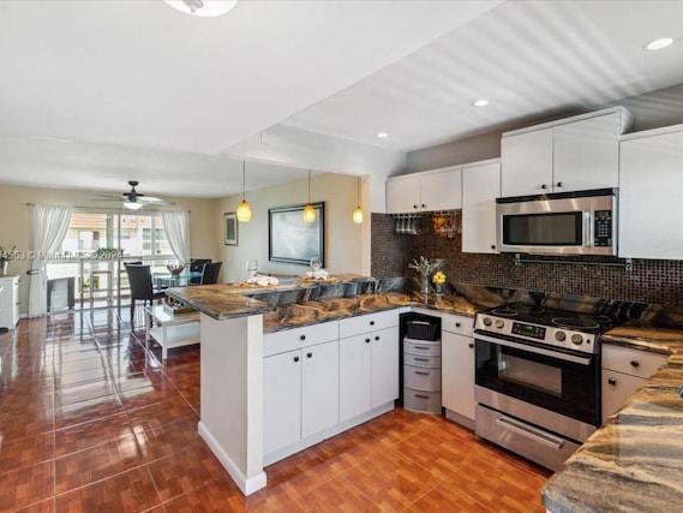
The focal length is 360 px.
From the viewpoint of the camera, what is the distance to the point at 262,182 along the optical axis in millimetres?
6026

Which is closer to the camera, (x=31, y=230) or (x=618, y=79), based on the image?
(x=618, y=79)

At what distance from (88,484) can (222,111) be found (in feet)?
7.69

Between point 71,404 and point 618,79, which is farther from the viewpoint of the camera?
point 71,404

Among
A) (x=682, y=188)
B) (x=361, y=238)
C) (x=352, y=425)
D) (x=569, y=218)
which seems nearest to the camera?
(x=682, y=188)

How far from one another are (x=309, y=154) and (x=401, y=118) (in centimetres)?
88

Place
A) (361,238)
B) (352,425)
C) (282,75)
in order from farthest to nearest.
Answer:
(361,238)
(352,425)
(282,75)

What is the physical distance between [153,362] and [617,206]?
4.76 metres

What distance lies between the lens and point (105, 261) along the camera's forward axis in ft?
24.9

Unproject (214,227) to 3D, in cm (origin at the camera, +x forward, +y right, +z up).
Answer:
(889, -312, 71)

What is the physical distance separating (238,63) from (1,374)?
446cm

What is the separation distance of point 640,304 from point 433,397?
1.65 metres

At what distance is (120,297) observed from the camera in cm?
744

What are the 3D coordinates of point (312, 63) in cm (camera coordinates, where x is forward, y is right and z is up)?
(150, -12, 81)

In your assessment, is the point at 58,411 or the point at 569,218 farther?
the point at 58,411

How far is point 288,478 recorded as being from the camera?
7.32 feet

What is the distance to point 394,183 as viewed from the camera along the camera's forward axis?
364 cm

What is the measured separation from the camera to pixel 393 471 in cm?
227

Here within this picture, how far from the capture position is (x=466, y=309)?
2839mm

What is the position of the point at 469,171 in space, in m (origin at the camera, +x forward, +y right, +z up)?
(2.99, 1.10, 0.73)

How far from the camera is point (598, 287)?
8.43ft

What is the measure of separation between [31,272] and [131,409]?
522cm

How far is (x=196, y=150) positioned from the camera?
9.30ft
